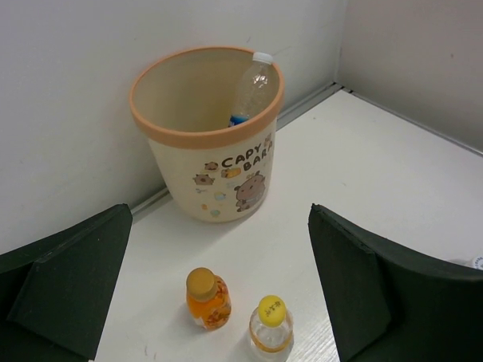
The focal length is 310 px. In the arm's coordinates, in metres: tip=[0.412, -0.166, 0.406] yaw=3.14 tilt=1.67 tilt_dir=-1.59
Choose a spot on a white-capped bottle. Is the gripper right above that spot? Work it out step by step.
White-capped bottle: pixel (255, 92)
Going straight down, the gripper lands: below the picture
Offset right in the picture ≈ 0.034 m
Offset up in the picture ≈ 0.350 m
Picture right, in the arm's axes = (cos(yaw), sin(yaw)) = (cos(3.14), sin(3.14)) = (-1.000, 0.002)
Picture up, in the arm's axes = (-sin(yaw), cos(yaw)) = (-0.002, -1.000)
Move = offset right · picture right + offset up · picture up = 0.034 · (-1.000, 0.002) + 0.350 · (-0.002, -1.000) = (-0.035, -0.350) m
Goal = tip + move = (0.412, -0.166) + (-0.035, -0.350) = (0.377, -0.516) m
Distance to move = √((-0.035)² + (-0.350)²) = 0.352 m
Lined up (within 0.02 m)? 0.352 ≥ 0.02, so no
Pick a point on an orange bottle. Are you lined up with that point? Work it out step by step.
Orange bottle: pixel (208, 302)
Going straight down, the gripper lands: below the picture
Offset right in the picture ≈ -0.055 m
Offset up in the picture ≈ 0.087 m
Picture right, in the arm's axes = (cos(yaw), sin(yaw)) = (cos(3.14), sin(3.14)) = (-1.000, 0.002)
Picture up, in the arm's axes = (-sin(yaw), cos(yaw)) = (-0.002, -1.000)
Move = offset right · picture right + offset up · picture up = -0.055 · (-1.000, 0.002) + 0.087 · (-0.002, -1.000) = (0.055, -0.087) m
Goal = tip + move = (0.412, -0.166) + (0.055, -0.087) = (0.467, -0.253) m
Distance to move = √(0.055² + (-0.087)²) = 0.103 m
Lined up (within 0.02 m)? 0.103 ≥ 0.02, so no
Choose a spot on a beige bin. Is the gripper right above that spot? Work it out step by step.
Beige bin: pixel (215, 167)
Going straight down, the gripper lands: below the picture
Offset right in the picture ≈ -0.034 m
Offset up in the picture ≈ 0.245 m
Picture right, in the arm's axes = (cos(yaw), sin(yaw)) = (cos(3.14), sin(3.14)) = (-1.000, 0.002)
Picture up, in the arm's axes = (-sin(yaw), cos(yaw)) = (-0.002, -1.000)
Move = offset right · picture right + offset up · picture up = -0.034 · (-1.000, 0.002) + 0.245 · (-0.002, -1.000) = (0.034, -0.245) m
Goal = tip + move = (0.412, -0.166) + (0.034, -0.245) = (0.446, -0.411) m
Distance to move = √(0.034² + (-0.245)²) = 0.247 m
Lined up (within 0.02 m)? 0.247 ≥ 0.02, so no
